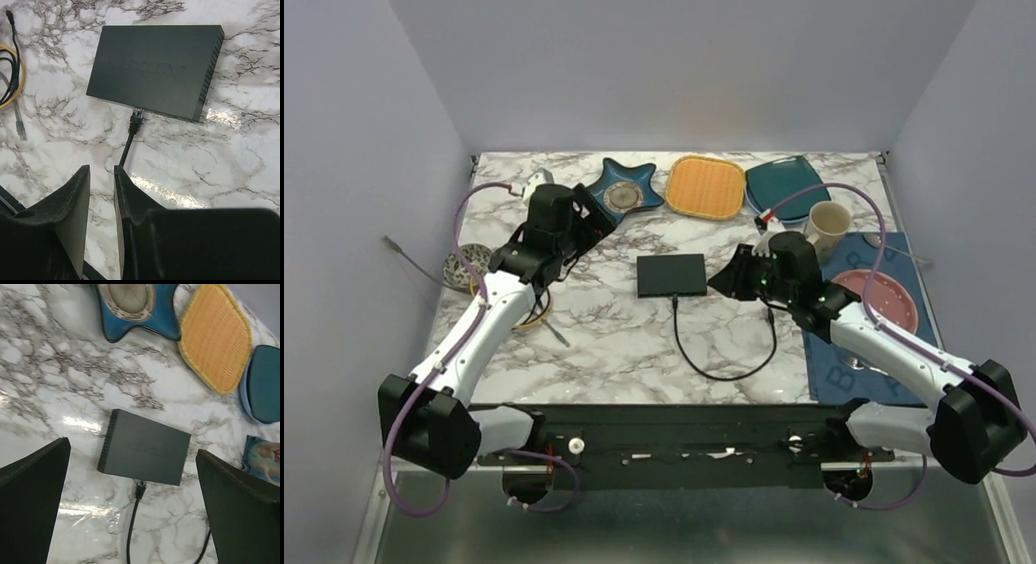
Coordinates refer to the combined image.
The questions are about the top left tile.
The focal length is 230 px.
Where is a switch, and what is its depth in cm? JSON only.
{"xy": [155, 70], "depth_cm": 26.7}
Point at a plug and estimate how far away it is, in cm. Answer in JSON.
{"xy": [135, 121], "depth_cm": 29.1}
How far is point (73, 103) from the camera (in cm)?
37.9
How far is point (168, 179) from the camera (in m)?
0.279
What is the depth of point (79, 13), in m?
0.380
